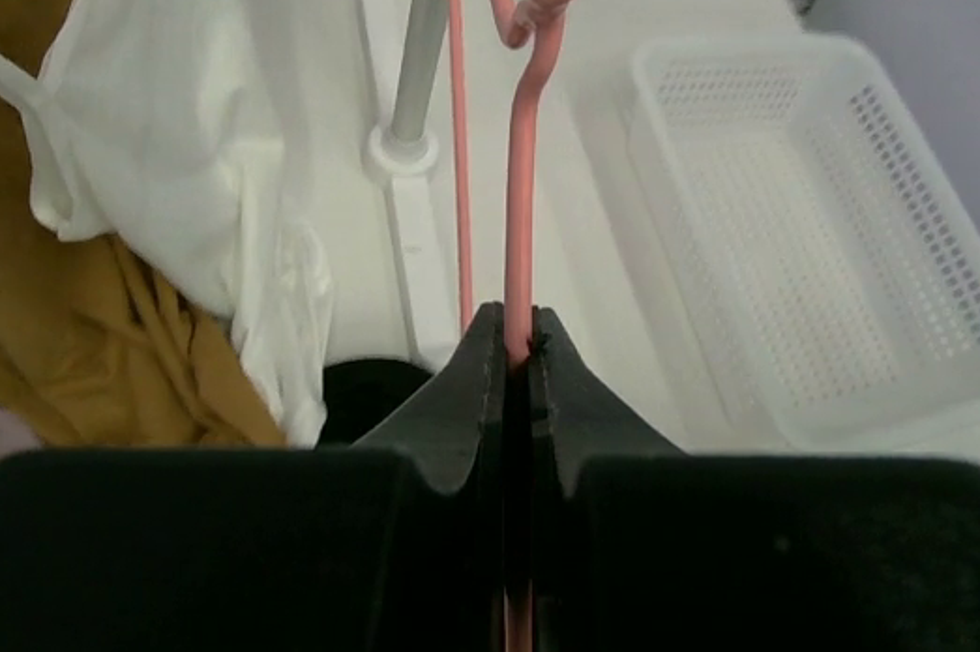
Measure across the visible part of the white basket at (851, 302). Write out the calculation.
Real size ~ 25.0 cm
Edge pixels: (679, 283), (948, 182)
Size in the image = sqrt((948 - 679)**2 + (283 - 182)**2) = 287 px
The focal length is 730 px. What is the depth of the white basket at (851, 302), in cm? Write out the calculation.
Depth = focal length * real size / size in the image = 730 * 25.0 / 287 = 63.6 cm
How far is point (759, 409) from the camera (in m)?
0.521
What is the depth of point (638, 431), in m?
0.086
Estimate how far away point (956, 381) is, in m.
0.600
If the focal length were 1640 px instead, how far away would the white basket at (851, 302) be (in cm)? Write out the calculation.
Depth = focal length * real size / size in the image = 1640 * 25.0 / 287 = 142.9 cm
